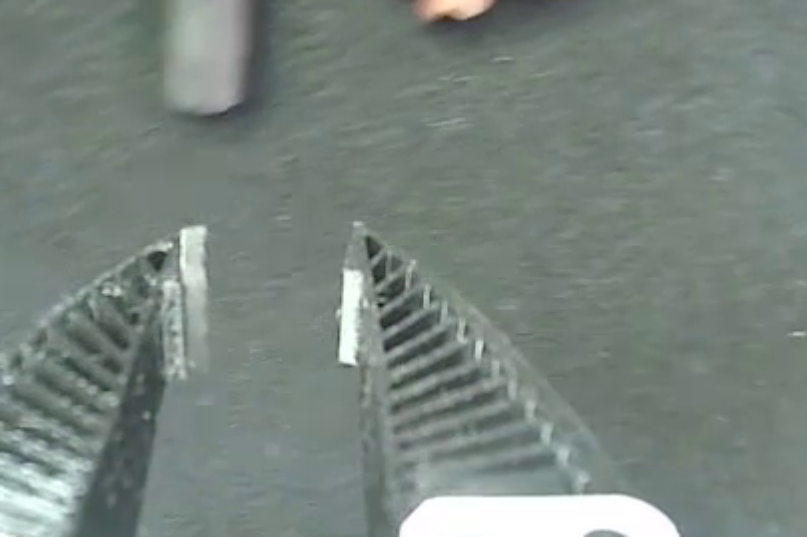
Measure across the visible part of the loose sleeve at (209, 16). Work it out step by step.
Actual span ≈ 1.7 cm
Edge pixels: (164, 16), (256, 16)
Apparent span = 256 − 164 = 92 px
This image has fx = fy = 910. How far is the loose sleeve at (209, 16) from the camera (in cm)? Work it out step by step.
Distance = focal length × actual span ÷ apparent span = 910 × 1.7 ÷ 92 = 16.8 cm
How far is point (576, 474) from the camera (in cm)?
8.6
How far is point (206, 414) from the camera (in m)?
0.213
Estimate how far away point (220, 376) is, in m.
0.208
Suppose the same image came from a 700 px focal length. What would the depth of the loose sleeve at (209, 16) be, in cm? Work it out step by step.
Distance = focal length × actual span ÷ apparent span = 700 × 1.7 ÷ 92 = 12.9 cm
